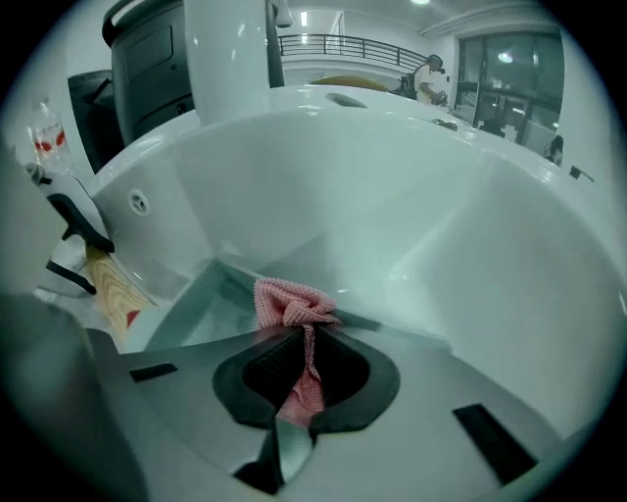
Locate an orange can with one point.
no orange can in this image
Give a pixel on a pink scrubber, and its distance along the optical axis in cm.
(290, 304), 10.5 cm
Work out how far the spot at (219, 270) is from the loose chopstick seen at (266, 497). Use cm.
not in view
